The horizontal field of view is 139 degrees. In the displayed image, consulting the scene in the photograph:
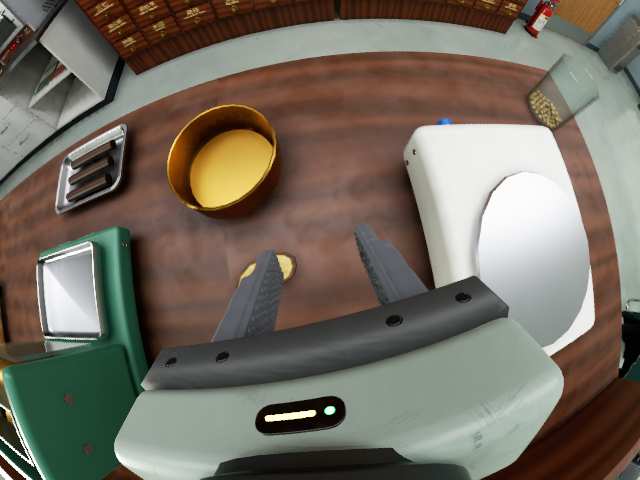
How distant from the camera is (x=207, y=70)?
1.31 meters

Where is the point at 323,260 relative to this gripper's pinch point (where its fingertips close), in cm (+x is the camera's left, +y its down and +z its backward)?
(-0.5, 1.1, -7.6)

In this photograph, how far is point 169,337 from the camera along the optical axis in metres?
0.25

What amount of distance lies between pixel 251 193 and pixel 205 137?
122 millimetres

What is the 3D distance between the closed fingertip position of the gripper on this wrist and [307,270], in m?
0.08

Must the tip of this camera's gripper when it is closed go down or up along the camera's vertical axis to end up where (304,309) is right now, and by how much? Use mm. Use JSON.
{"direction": "down", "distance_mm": 60}

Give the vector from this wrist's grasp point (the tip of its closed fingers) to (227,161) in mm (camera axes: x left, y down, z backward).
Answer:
(104, -98, -93)

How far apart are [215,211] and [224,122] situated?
11.9 centimetres

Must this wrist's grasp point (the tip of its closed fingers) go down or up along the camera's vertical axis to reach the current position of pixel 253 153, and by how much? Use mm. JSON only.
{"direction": "up", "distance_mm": 106}

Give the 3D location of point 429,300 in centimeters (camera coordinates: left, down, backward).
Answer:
(-3.1, 1.7, -6.8)

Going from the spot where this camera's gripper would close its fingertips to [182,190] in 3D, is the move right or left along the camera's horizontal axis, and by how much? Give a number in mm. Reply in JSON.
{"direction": "left", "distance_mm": 148}

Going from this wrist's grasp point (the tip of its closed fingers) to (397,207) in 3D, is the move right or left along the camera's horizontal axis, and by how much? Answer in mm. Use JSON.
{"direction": "right", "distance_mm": 83}

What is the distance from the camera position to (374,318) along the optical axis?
69mm

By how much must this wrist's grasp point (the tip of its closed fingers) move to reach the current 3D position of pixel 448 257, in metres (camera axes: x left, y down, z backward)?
(-0.107, 0.005, -0.013)

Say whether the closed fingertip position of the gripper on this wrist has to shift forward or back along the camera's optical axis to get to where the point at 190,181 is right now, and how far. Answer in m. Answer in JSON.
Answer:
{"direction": "forward", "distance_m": 0.091}

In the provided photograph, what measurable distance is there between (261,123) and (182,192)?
113 millimetres

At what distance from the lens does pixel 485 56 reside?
129.8 centimetres

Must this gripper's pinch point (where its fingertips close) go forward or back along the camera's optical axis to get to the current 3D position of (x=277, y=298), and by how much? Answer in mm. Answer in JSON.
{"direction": "back", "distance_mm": 31}

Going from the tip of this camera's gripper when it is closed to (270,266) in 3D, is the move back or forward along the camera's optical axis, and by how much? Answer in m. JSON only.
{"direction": "back", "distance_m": 0.023}

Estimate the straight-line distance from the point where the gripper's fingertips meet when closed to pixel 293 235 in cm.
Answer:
8.6
